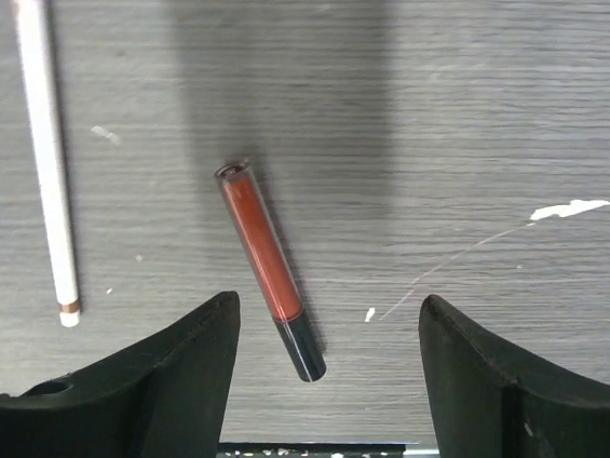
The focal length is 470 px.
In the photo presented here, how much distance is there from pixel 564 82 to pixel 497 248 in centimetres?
6.6

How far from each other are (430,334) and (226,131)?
0.307 ft

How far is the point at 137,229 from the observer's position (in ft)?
0.60

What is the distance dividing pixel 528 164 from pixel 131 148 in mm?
139

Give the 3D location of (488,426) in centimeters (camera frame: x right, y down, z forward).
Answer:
(3.3, 3.5, 7.9)

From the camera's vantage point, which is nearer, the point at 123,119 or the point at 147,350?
the point at 147,350

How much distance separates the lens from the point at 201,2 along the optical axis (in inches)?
5.52

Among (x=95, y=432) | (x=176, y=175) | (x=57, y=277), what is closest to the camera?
(x=95, y=432)

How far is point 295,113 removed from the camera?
156 mm

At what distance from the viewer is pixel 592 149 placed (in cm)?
15.7

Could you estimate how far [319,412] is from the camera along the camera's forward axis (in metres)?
0.24

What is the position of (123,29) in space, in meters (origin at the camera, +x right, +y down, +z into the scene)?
(-0.054, -0.060, 0.145)

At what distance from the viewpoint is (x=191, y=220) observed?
0.592 feet

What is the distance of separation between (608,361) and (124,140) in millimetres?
233

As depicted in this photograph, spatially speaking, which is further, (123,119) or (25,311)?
(25,311)

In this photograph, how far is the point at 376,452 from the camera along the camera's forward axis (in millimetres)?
256

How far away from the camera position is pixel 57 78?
0.506ft

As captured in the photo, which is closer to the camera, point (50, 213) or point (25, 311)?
point (50, 213)

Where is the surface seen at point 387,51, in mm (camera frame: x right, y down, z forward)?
(26, -55, 144)

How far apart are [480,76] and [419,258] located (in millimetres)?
72

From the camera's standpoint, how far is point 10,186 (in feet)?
0.58

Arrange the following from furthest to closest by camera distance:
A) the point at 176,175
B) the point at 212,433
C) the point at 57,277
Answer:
the point at 57,277
the point at 176,175
the point at 212,433

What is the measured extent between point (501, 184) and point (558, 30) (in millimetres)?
52
